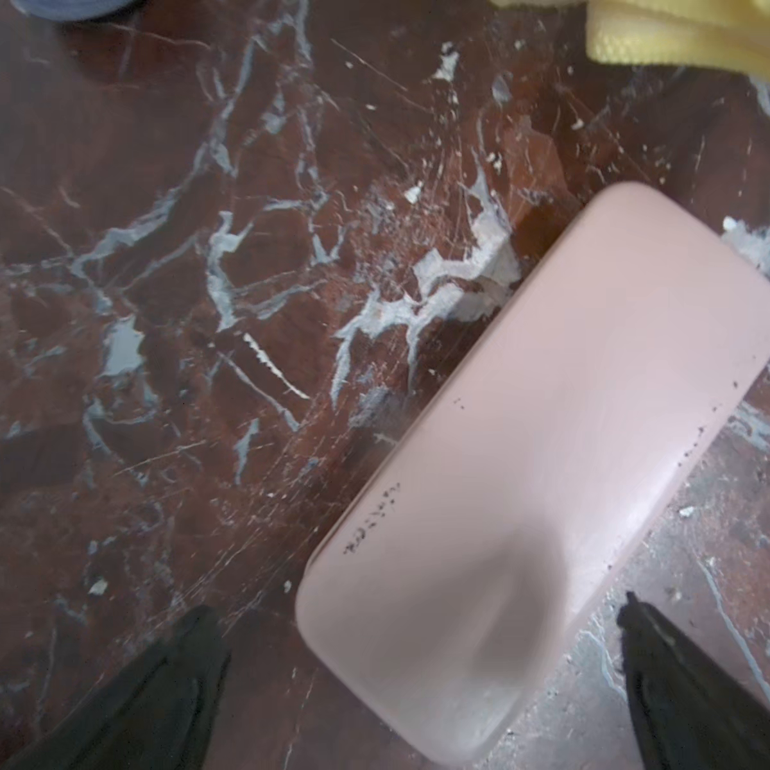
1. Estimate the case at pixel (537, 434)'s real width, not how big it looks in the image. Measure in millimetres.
around 67 mm
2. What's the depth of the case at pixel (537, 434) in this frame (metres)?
around 0.122 m
